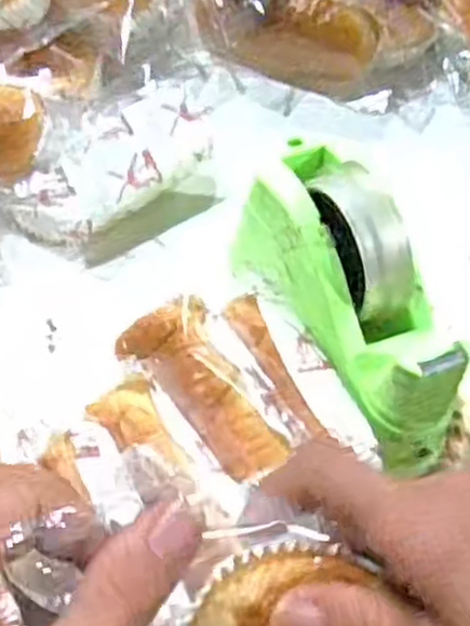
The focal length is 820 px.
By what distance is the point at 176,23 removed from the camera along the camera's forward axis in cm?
67.2

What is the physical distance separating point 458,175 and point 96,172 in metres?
0.281

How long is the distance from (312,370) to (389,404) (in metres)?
0.047

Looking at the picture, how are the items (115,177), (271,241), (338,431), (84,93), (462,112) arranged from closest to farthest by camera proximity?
(338,431) < (271,241) < (115,177) < (84,93) < (462,112)

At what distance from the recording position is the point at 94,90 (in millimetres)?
613

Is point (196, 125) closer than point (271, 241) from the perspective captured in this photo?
No

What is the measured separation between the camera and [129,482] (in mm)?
431

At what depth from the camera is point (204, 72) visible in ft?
2.185

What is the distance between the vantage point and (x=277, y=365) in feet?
1.555

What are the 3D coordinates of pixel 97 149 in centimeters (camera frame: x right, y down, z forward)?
(-9.4, -11.2, 55.2)

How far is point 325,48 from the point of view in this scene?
645mm

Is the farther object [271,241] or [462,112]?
[462,112]

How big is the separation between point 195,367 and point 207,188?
0.176 m

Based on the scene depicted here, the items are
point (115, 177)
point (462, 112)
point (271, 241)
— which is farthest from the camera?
point (462, 112)

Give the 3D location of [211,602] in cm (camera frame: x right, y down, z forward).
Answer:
(-0.7, 8.9, 25.2)

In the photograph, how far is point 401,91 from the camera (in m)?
0.662

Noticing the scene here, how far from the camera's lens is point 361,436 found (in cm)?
45.4

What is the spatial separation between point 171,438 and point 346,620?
213 millimetres

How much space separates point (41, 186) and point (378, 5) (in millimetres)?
309

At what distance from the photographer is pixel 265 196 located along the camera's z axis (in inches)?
19.45

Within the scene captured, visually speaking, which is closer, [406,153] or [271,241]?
[271,241]

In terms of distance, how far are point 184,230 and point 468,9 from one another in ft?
0.993

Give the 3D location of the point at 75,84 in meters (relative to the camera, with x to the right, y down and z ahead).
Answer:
(-0.120, -0.172, 0.609)
